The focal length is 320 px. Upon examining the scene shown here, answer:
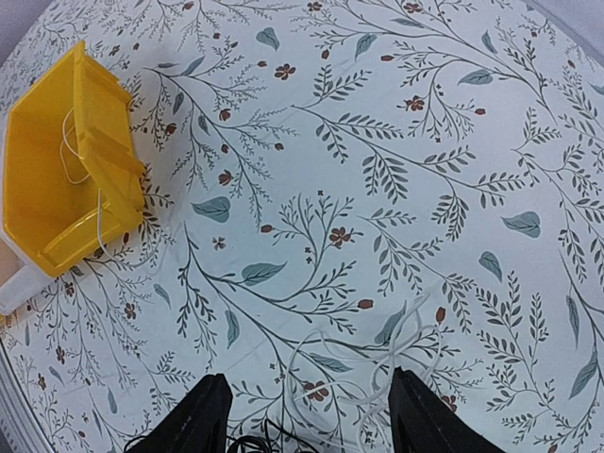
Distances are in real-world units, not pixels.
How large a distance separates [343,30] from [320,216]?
0.164m

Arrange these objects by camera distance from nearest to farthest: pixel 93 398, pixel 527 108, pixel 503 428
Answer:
pixel 503 428, pixel 527 108, pixel 93 398

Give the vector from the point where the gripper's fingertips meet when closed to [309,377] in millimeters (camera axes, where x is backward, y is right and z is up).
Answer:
(-107, 2, -50)

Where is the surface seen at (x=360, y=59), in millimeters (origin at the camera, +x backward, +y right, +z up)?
(-232, 46, 132)

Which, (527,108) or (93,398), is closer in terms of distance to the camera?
(527,108)

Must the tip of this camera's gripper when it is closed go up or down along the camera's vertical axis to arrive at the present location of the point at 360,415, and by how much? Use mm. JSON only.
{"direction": "down", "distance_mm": 76}

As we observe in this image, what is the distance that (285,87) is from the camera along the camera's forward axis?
9.49 inches

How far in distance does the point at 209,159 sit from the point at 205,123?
34mm

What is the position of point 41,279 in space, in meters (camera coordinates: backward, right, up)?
(-0.225, -0.241, -0.051)

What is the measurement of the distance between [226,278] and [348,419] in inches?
5.15

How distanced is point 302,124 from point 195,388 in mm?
196

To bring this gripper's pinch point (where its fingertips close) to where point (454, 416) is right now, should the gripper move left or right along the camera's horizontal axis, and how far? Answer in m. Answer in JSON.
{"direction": "right", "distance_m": 0.035}

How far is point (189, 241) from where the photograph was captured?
235 mm

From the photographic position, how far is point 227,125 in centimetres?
24.5

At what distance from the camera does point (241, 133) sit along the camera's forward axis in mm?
241

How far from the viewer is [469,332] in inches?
7.23

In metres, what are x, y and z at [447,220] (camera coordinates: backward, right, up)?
(-0.199, 0.096, 0.003)

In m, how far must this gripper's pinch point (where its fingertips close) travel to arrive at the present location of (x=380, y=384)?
0.121

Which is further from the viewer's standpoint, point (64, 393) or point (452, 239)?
point (64, 393)

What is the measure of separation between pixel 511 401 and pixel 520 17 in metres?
0.325

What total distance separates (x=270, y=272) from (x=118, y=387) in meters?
0.181

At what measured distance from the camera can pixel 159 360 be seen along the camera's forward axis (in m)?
0.224

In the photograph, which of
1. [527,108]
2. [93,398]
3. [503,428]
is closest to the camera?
[503,428]

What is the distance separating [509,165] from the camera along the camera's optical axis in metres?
0.195

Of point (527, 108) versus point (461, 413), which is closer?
point (461, 413)

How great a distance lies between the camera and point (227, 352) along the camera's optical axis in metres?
0.214

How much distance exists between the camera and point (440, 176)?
20.5 centimetres
